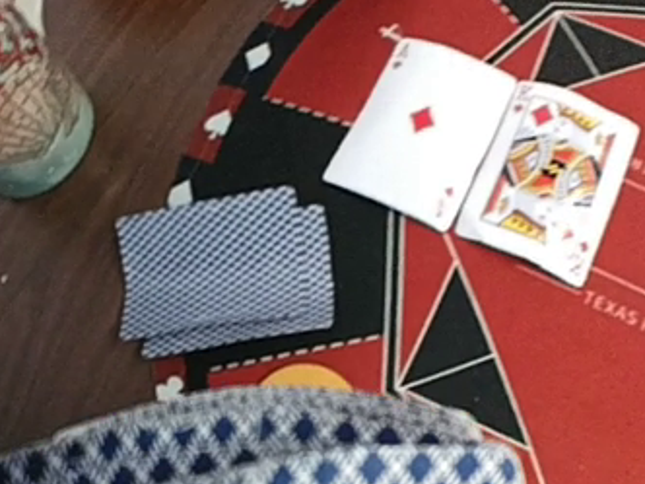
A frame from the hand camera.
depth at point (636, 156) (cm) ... 27
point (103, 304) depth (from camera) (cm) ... 30
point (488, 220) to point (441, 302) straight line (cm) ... 4
